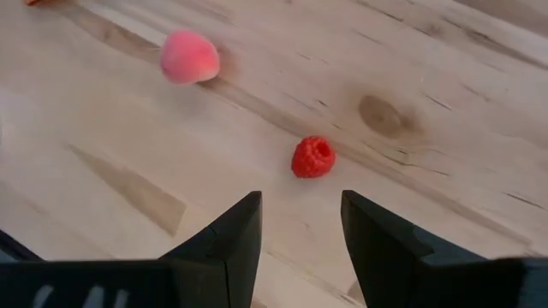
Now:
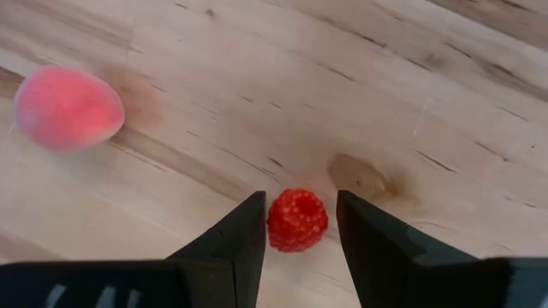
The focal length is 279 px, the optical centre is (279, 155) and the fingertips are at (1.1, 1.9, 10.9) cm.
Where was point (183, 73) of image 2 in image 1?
[264, 40]
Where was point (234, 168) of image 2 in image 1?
[290, 108]
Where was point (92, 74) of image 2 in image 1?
[205, 37]
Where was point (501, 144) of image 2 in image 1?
[483, 88]
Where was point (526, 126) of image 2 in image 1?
[501, 75]
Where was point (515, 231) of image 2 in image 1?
[496, 156]
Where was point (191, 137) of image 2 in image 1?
[263, 84]
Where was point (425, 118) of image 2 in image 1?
[429, 70]
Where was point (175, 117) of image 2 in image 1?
[254, 71]
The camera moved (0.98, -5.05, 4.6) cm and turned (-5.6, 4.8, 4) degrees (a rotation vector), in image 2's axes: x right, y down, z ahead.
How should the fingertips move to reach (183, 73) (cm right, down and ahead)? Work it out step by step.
Match in image 1: (264, 40)
Lens distortion: small
Without the rotation = (264, 40) rotated by (5.6, -4.8, -4) degrees = (230, 8)
Shift in y = 8 - 73 = -65 px
Pixels from centre = 8 - 155 = -147 px
Depth = (focal length * move down - pixels from centre * move ahead) / shift = (279 * (-5.05) - (-147) * 4.6) / (-65) = (-1408.95 - (-676.2)) / (-65) = -732.75 / (-65) = 11.3 cm
Right of the camera = (x - centre x) * depth / focal length = (183 - 279) * 11.3 / 279 = -3.9 cm
Down from the camera = (y - centre y) * depth / focal length = (73 - 155) * 11.3 / 279 = -3.3 cm
Offset = (right, down, depth) - fingertips = (-3.9, -3.3, 11.3) - (1.1, 1.9, 10.9) = (-5.0, -5.2, 0.4) cm
Between the fingers? no
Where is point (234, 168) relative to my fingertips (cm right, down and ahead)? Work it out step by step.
Match in image 1: (290, 108)
Lens distortion: small
Without the rotation = (290, 108) rotated by (5.6, -4.8, -4) degrees = (262, 80)
Shift in y = 80 - 168 = -88 px
Pixels from centre = 80 - 155 = -75 px
Depth = (focal length * move down - pixels from centre * move ahead) / shift = (279 * (-5.05) - (-75) * 4.6) / (-88) = (-1408.95 - (-345)) / (-88) = -1063.95 / (-88) = 12.1 cm
Right of the camera = (x - centre x) * depth / focal length = (234 - 279) * 12.1 / 279 = -2.0 cm
Down from the camera = (y - centre y) * depth / focal length = (168 - 155) * 12.1 / 279 = 0.6 cm
Offset = (right, down, depth) - fingertips = (-2.0, 0.6, 12.1) - (1.1, 1.9, 10.9) = (-3.1, -1.3, 1.2) cm
Between the fingers? maybe
